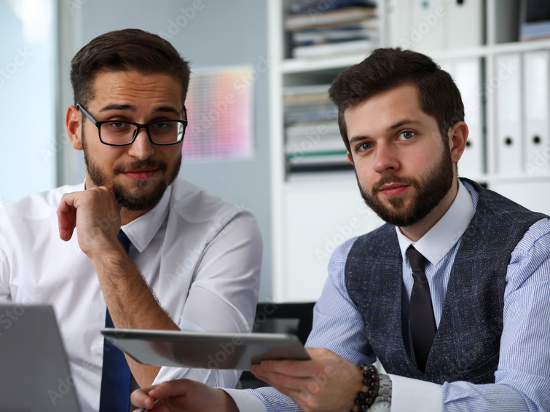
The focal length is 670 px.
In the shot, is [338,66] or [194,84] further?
[194,84]

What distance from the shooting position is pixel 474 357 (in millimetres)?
1254

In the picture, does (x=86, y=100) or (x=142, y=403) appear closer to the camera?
(x=142, y=403)

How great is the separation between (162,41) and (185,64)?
3.1 inches

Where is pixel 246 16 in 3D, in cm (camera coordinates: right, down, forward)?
(-14, -93, 329)

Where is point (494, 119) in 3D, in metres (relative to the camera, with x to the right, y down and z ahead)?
(0.75, -0.30, 2.30)

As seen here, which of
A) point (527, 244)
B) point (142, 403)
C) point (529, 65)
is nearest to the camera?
point (142, 403)

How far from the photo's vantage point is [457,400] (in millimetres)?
1065

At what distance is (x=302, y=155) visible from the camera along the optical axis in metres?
2.60

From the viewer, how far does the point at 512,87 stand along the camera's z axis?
7.47 feet

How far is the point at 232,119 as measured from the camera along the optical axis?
337cm

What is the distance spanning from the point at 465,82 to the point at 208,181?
58.8 inches

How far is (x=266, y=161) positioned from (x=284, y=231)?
731 millimetres

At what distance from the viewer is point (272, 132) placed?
2643 mm

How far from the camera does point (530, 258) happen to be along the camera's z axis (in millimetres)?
1204

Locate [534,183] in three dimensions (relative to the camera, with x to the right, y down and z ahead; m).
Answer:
(0.88, -0.08, 2.27)

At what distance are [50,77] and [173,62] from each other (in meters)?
1.96

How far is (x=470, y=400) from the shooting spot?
106cm

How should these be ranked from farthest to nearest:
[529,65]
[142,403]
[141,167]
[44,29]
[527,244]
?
[44,29]
[529,65]
[141,167]
[527,244]
[142,403]

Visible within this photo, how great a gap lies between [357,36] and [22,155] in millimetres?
1688

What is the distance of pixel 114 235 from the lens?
1.39 m

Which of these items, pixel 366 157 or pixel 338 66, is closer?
pixel 366 157

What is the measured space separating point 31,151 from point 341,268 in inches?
86.3
